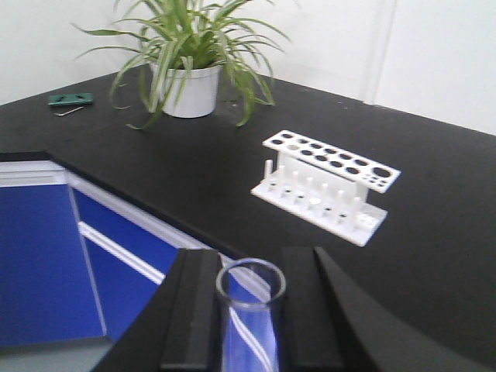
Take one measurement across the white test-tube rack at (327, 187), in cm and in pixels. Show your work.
True size ≈ 22.7 cm
Edge pixels: (265, 162), (385, 210)
Size in the image = sqrt((385 - 265)^2 + (210 - 162)^2) = 129 px
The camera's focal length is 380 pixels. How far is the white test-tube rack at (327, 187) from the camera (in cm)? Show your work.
Depth = focal length * true size / size in the image = 380 * 22.7 / 129 = 66.9 cm
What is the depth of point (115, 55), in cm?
120.3
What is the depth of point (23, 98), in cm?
101.3
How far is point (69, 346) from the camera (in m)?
1.249
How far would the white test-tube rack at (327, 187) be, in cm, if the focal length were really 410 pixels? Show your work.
Depth = focal length * true size / size in the image = 410 * 22.7 / 129 = 72.1 cm
